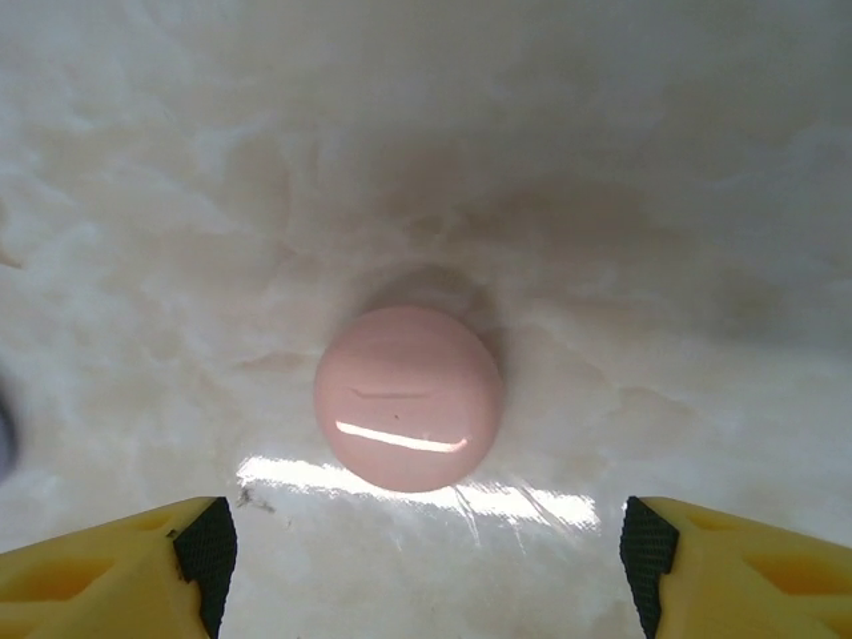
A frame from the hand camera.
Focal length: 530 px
How far should the end effector advance along its axis to be level with the pink case near (409, 397) in millimeters? Return JSON.
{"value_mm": 39}
Need the left-right offset of the pink case near (409, 397) wrt the fingertips. I need it in millimeters. Return JSON. Use signs: + is right.
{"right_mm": -5}
